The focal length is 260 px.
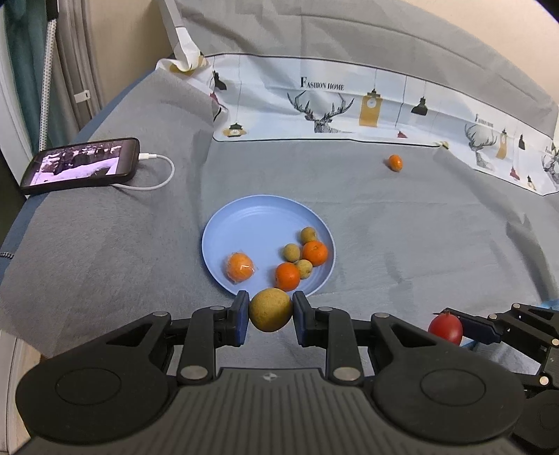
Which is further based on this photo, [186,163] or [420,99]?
[420,99]

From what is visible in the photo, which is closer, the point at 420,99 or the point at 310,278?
the point at 310,278

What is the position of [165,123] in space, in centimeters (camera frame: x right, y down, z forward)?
(-17.2, -17.6, 36.5)

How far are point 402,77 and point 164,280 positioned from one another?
2.524 feet

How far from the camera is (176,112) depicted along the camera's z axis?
0.393 metres

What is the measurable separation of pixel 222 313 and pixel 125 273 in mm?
180

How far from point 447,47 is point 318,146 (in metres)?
0.561

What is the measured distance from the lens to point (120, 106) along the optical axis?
12.54 inches

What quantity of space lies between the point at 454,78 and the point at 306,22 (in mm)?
487

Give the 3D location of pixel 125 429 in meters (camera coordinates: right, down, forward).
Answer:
(-0.030, 0.040, 0.035)

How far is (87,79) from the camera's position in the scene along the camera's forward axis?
2.030 ft

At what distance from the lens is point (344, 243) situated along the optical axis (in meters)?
0.431

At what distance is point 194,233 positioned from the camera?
373 mm

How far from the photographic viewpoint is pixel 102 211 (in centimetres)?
23.1

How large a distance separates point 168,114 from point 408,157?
59.2 cm

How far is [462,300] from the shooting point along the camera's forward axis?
37.2cm

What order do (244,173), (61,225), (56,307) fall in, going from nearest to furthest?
(56,307) → (61,225) → (244,173)

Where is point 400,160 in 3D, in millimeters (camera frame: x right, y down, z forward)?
(312, -180, 568)

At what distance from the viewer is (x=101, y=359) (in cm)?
5.6

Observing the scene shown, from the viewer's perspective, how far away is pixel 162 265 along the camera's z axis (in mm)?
284

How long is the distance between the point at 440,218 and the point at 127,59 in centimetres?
109.2

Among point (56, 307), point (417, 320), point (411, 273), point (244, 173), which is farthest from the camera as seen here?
point (244, 173)

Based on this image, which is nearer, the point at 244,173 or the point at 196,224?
the point at 196,224
